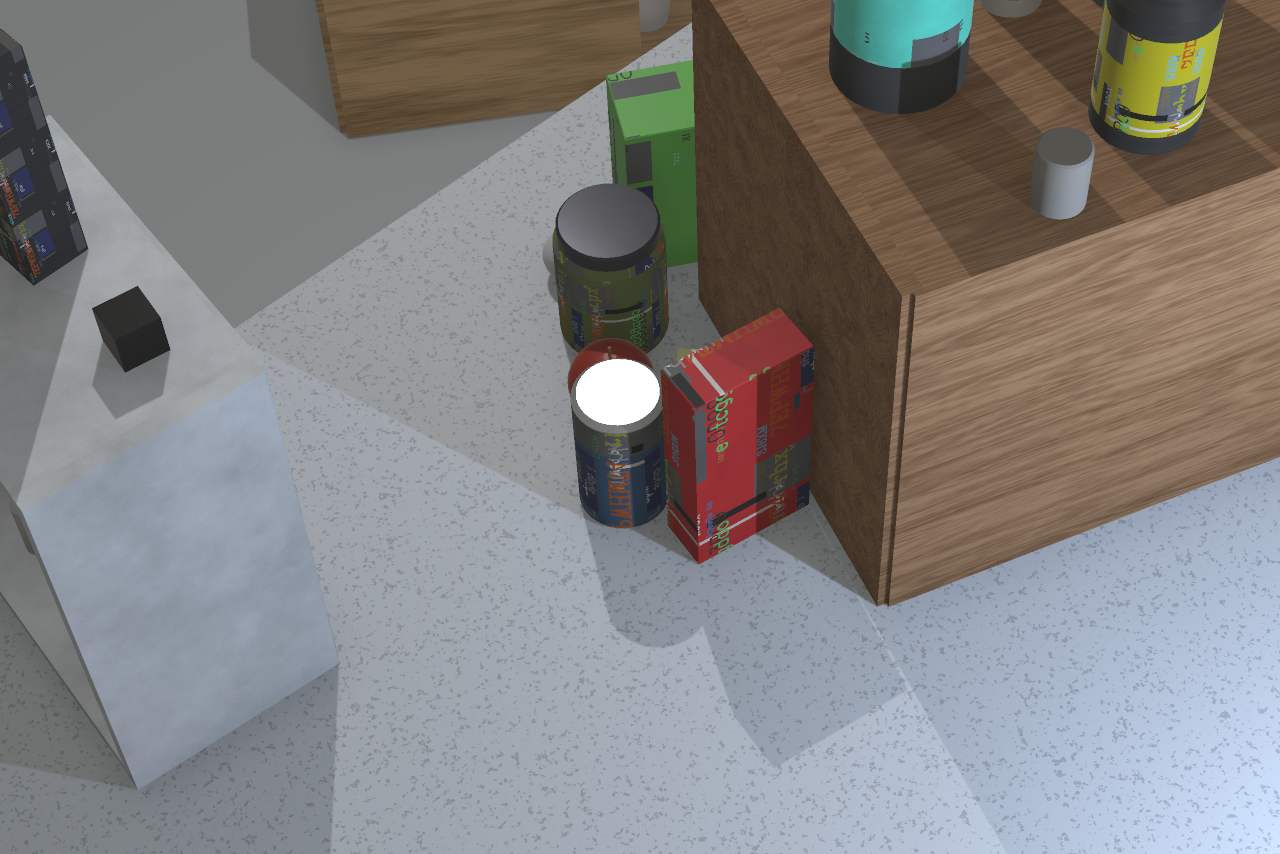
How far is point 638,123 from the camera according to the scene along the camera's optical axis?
5.801 ft

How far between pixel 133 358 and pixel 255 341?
1.441 ft

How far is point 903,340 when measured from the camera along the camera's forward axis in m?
1.452

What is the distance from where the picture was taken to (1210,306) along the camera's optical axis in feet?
5.107

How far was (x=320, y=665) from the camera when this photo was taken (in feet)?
5.442

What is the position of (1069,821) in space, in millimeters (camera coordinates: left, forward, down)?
(-283, 1578, 260)

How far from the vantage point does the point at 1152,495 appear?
1717 millimetres

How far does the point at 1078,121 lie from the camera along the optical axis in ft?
4.916

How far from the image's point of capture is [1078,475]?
1.653m

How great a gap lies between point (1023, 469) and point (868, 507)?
0.352 feet

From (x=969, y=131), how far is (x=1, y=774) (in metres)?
0.776

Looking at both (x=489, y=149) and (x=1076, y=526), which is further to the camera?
(x=489, y=149)

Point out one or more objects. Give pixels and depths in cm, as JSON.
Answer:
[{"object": "block", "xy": [131, 329], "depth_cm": 139.8}, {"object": "box", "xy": [738, 434], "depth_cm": 161.8}]

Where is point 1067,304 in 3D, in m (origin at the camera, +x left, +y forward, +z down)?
(-0.265, 1.488, -0.076)

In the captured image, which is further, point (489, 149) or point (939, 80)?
point (489, 149)

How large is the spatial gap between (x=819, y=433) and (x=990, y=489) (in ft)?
0.427

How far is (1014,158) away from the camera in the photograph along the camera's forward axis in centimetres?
148.1

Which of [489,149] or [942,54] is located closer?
[942,54]
